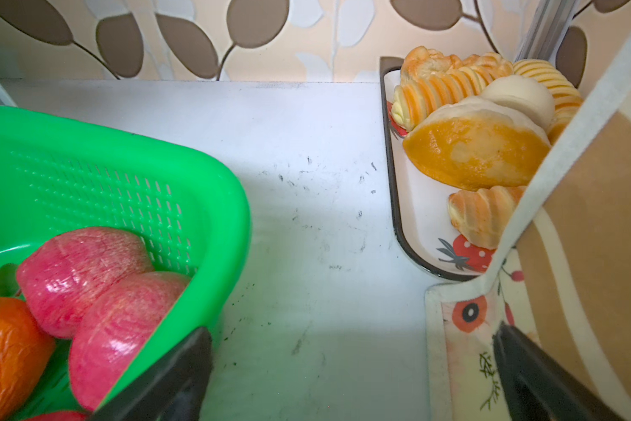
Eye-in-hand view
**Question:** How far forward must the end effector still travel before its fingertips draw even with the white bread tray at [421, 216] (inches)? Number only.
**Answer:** 5.9

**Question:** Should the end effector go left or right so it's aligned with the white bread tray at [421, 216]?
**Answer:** right

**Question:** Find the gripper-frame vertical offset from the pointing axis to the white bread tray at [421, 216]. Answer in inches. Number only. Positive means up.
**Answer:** -2.0

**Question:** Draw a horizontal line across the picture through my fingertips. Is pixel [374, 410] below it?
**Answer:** yes

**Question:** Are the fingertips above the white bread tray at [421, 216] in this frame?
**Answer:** no

